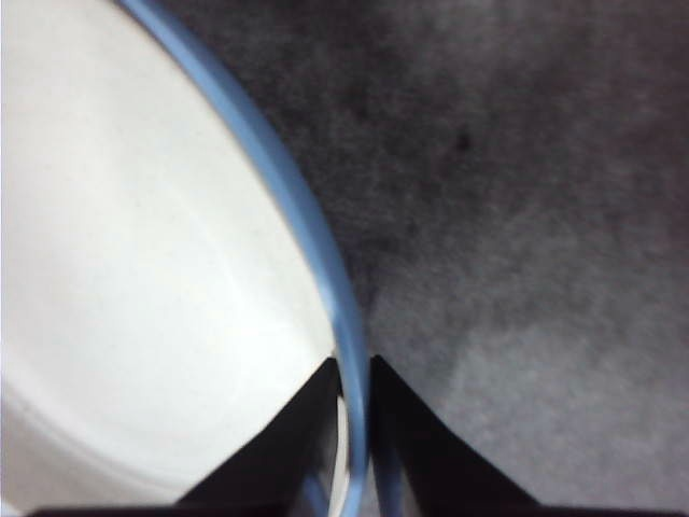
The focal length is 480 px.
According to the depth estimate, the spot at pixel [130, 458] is 7.2 inches from the camera.
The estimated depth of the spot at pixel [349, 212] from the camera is 4.6 inches.
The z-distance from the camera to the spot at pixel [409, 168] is 4.2 inches.
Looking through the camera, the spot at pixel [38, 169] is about 5.3 inches away.
